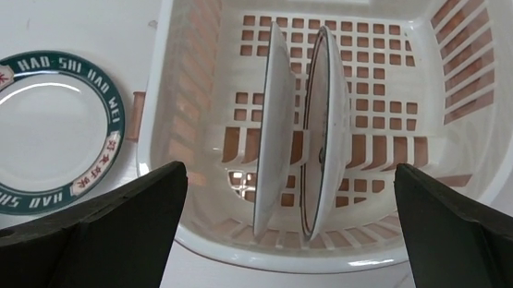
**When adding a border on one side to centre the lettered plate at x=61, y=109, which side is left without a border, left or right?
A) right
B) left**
A)

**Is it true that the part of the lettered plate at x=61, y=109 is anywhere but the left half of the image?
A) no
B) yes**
A)

